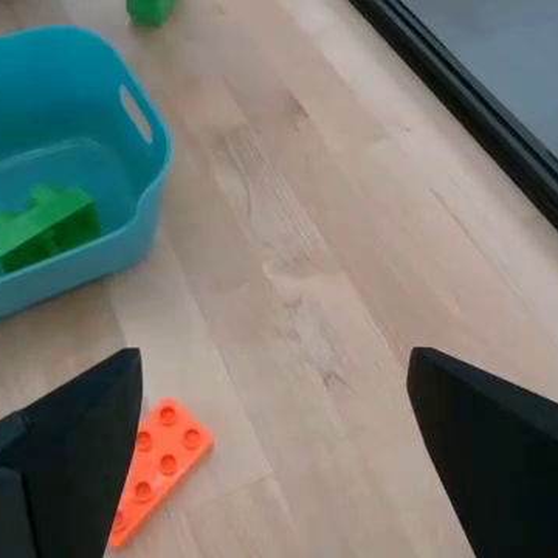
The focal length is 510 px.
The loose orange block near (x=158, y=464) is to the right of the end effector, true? no
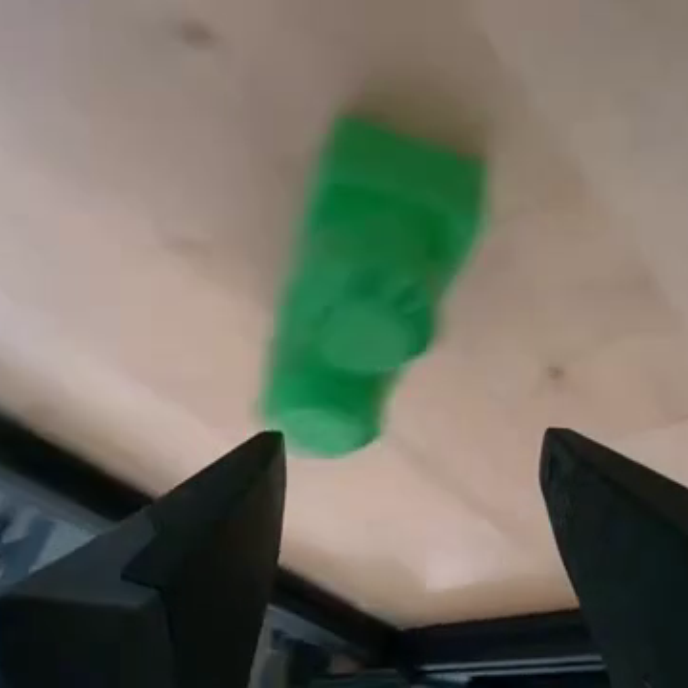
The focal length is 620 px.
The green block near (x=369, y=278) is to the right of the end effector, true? no
